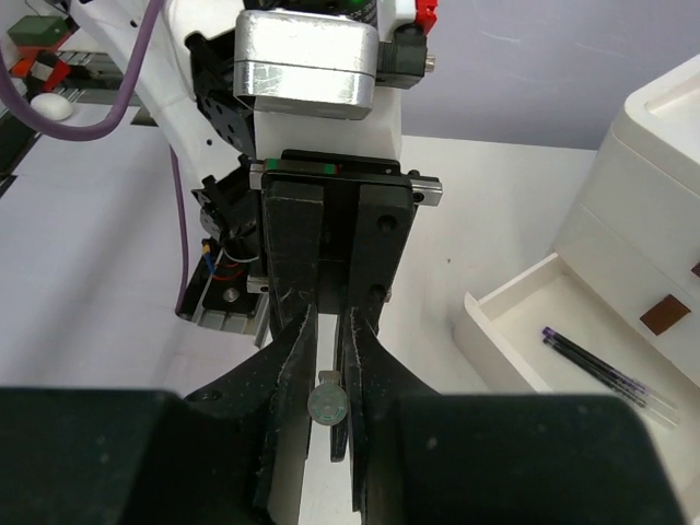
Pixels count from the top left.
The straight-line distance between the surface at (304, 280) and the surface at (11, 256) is 63 cm.
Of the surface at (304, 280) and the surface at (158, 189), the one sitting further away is the surface at (158, 189).
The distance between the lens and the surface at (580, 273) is 44 cm.
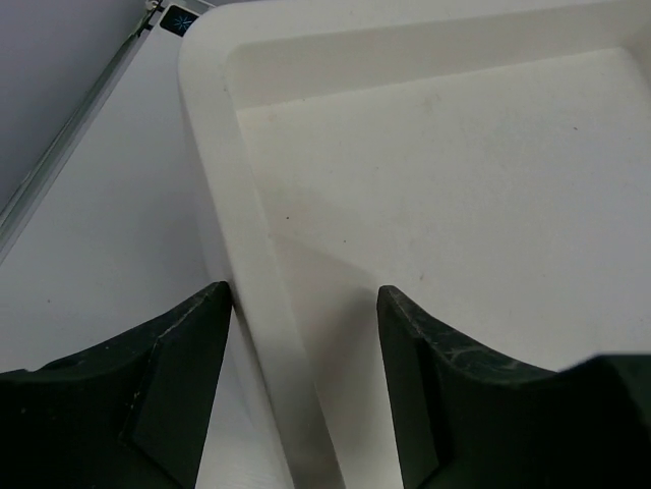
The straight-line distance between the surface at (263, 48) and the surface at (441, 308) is 12 cm.
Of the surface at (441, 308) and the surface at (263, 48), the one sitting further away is the surface at (441, 308).
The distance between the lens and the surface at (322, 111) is 17 cm.
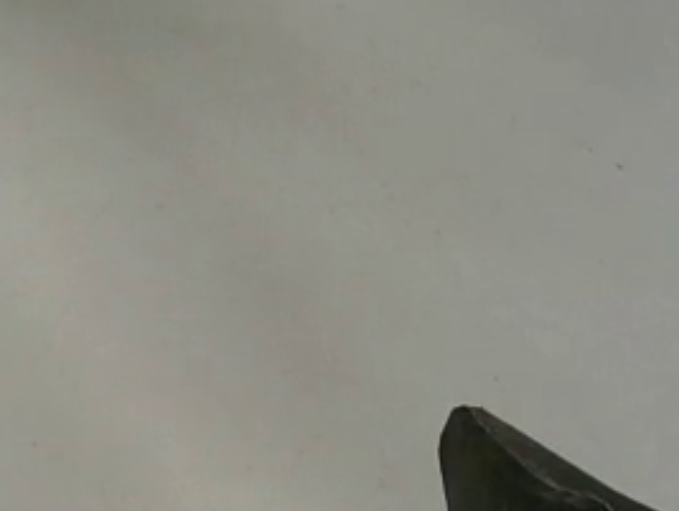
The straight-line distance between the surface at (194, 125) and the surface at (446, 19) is 14 cm.
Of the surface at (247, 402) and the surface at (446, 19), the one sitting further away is the surface at (446, 19).
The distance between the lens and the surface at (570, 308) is 44 cm.
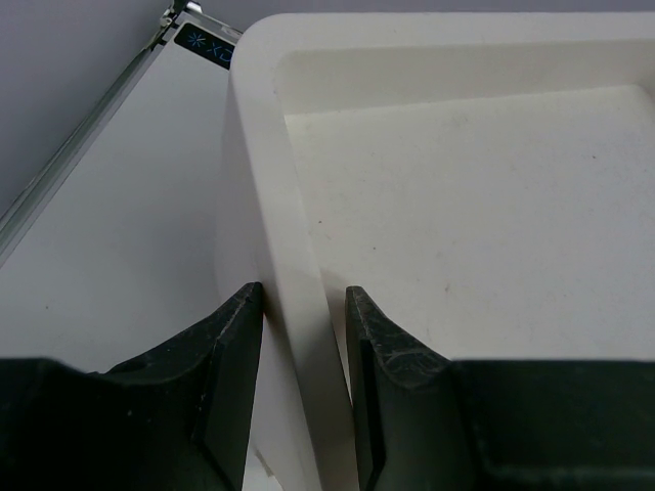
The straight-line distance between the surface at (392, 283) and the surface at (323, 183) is 5 cm.
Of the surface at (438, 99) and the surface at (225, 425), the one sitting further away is the surface at (438, 99).
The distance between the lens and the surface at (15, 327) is 32 cm.
